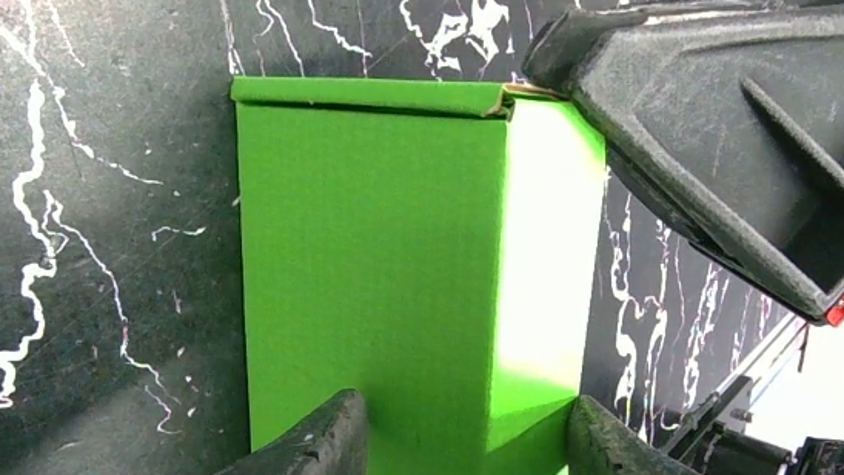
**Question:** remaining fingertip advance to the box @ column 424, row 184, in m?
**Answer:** 0.016

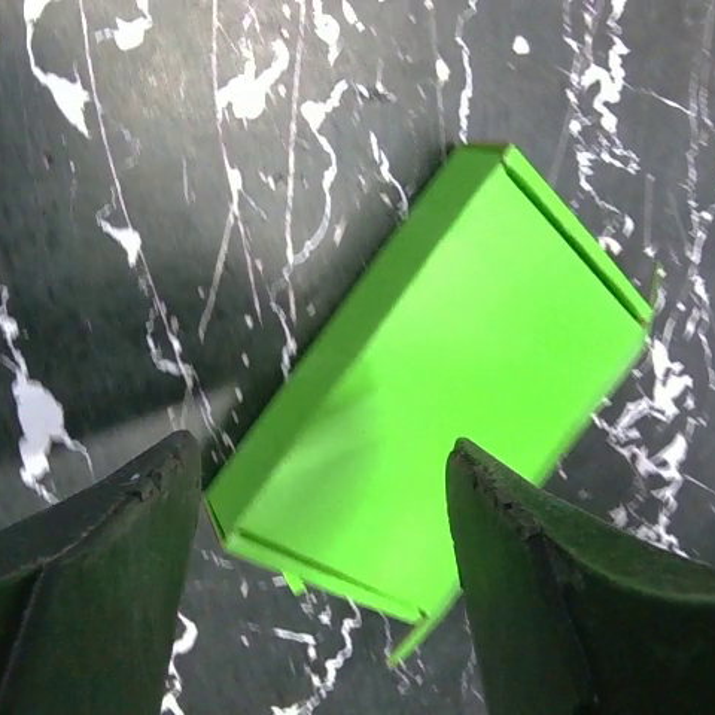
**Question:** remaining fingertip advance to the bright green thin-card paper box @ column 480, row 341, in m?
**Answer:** 0.038

